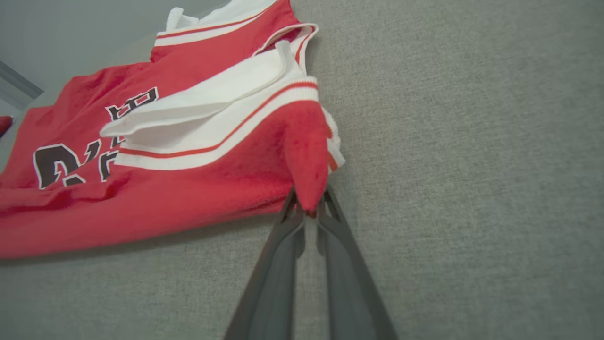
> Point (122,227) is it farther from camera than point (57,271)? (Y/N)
N
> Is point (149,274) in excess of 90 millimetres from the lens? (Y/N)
Y
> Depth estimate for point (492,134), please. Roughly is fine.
114 millimetres
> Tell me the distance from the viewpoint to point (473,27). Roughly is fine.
150 millimetres
